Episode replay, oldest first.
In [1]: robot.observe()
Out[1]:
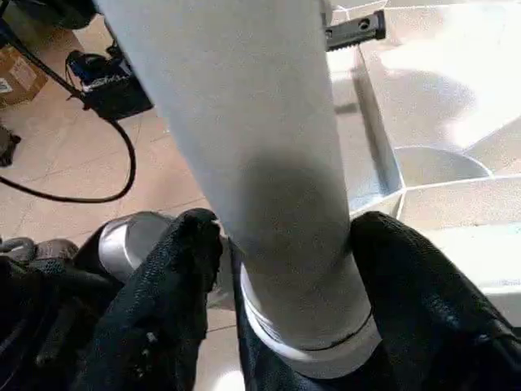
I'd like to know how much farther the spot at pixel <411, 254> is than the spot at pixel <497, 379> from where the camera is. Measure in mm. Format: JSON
{"answer_mm": 23}
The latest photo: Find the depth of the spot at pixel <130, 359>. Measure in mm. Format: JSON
{"answer_mm": 58}
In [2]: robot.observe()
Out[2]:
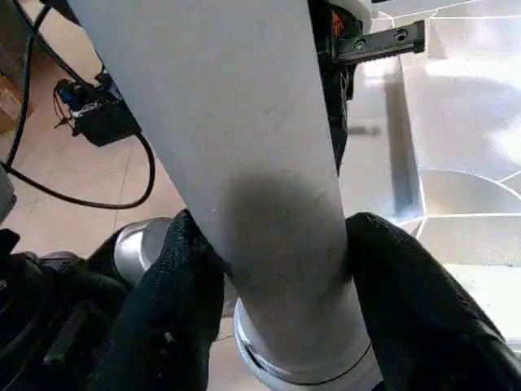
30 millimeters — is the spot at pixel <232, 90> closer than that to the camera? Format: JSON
{"answer": false}
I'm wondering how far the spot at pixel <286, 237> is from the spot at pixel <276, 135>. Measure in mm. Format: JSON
{"answer_mm": 26}
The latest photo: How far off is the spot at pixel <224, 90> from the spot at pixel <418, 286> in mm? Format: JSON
{"answer_mm": 57}
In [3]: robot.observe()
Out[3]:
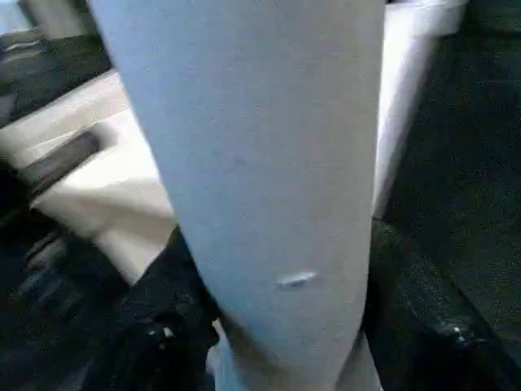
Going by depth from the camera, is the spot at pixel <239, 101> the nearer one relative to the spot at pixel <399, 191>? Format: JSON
{"answer": true}
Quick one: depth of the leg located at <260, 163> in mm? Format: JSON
{"answer_mm": 52}
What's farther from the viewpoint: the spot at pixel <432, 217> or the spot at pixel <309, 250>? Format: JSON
{"answer": "spot at pixel <432, 217>"}
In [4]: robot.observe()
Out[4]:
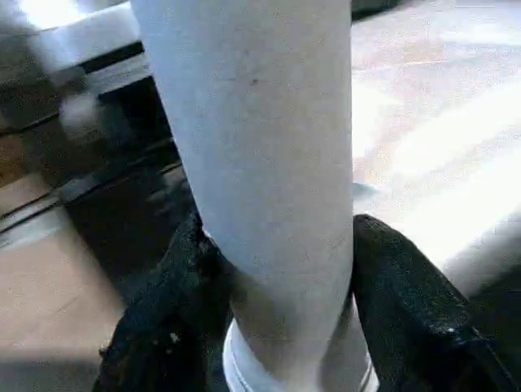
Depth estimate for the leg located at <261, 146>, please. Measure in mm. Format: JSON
{"answer_mm": 62}
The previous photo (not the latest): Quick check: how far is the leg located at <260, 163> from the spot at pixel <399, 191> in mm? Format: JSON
{"answer_mm": 168}
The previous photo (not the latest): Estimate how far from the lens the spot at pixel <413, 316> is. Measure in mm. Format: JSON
{"answer_mm": 61}
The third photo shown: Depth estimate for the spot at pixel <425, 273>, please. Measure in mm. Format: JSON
{"answer_mm": 66}
